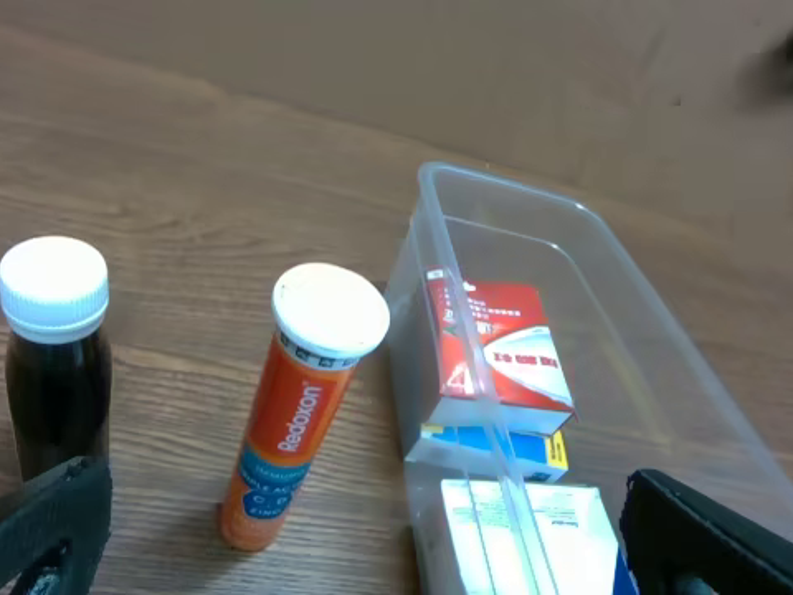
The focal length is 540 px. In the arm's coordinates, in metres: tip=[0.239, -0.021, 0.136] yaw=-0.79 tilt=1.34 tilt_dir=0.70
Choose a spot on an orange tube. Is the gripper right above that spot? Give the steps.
Orange tube: at (299, 415)
Spot straight below the gripper: below the image
Gap right in the image ≈ -0.004 m
Gap up in the image ≈ 0.049 m
Image right, in the arm's axes = (cos(yaw), sin(yaw)) = (cos(-0.79), sin(-0.79)) = (0.704, -0.710)
Image up, in the arm's axes = (-sin(yaw), cos(yaw)) = (0.710, 0.704)
Move = gap right · image right + gap up · image up = -0.004 · (0.704, -0.710) + 0.049 · (0.710, 0.704) = (0.032, 0.037) m
New position = tip + move = (0.239, -0.021) + (0.032, 0.037) = (0.271, 0.016) m
Length of the move = √(0.032² + 0.037²) = 0.049 m
Lined up (within 0.02 m)? 0.049 ≥ 0.02, so no
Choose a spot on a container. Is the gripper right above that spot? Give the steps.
Container: at (661, 354)
Spot straight below the gripper: below the image
Gap right in the image ≈ 0.183 m
Gap up in the image ≈ 0.145 m
Image right, in the arm's axes = (cos(yaw), sin(yaw)) = (cos(-0.79), sin(-0.79)) = (0.704, -0.710)
Image up, in the arm's axes = (-sin(yaw), cos(yaw)) = (0.710, 0.704)
Move = gap right · image right + gap up · image up = 0.183 · (0.704, -0.710) + 0.145 · (0.710, 0.704) = (0.232, -0.028) m
New position = tip + move = (0.239, -0.021) + (0.232, -0.028) = (0.471, -0.049) m
Length of the move = √(0.232² + (-0.028)²) = 0.234 m
Lined up (within 0.02 m)? 0.234 ≥ 0.02, so no
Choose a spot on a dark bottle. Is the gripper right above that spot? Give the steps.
Dark bottle: at (55, 372)
Spot straight below the gripper: below the image
Gap right in the image ≈ -0.079 m
Gap up in the image ≈ 0.060 m
Image right, in the arm's axes = (cos(yaw), sin(yaw)) = (cos(-0.79), sin(-0.79)) = (0.704, -0.710)
Image up, in the arm's axes = (-sin(yaw), cos(yaw)) = (0.710, 0.704)
Move = gap right · image right + gap up · image up = -0.079 · (0.704, -0.710) + 0.060 · (0.710, 0.704) = (-0.013, 0.098) m
New position = tip + move = (0.239, -0.021) + (-0.013, 0.098) = (0.226, 0.077) m
Length of the move = √((-0.013)² + 0.098²) = 0.099 m
Lined up (within 0.02 m)? 0.099 ≥ 0.02, so no
